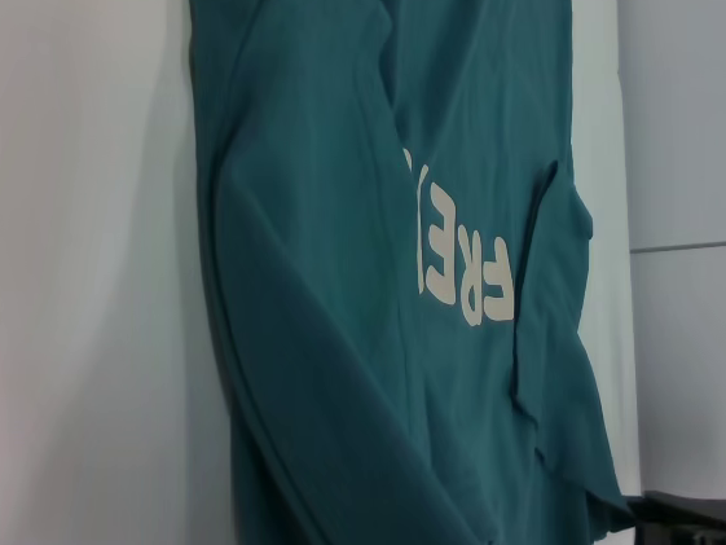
depth from camera for the surface at column 639, row 190
Report lengths in m. Answer: 0.939
depth from camera for the surface at column 410, row 172
Report lengths in m. Answer: 0.303
depth from camera for the surface at column 133, row 445
Report lengths in m. Answer: 0.186
